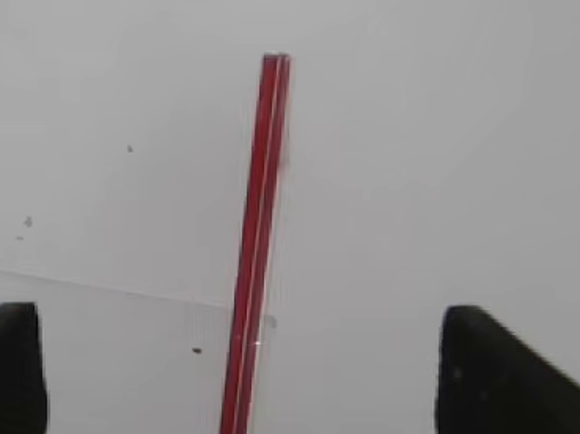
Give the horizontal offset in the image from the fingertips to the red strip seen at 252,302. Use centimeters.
0.5 cm right

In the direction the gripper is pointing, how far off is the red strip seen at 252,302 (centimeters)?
15.0 cm

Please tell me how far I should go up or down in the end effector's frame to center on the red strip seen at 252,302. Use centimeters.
8.5 cm down

